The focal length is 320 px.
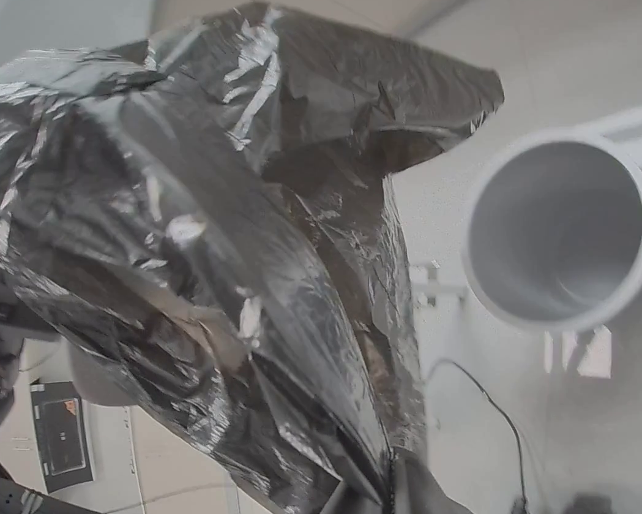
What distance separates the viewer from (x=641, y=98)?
334 mm

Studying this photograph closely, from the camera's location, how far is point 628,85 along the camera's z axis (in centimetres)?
35.2

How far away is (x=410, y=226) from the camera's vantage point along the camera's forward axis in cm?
82.9

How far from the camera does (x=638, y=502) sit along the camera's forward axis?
234 mm

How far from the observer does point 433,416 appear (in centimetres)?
64.7

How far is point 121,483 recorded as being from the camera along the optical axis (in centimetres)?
224.0

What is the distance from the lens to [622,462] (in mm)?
279
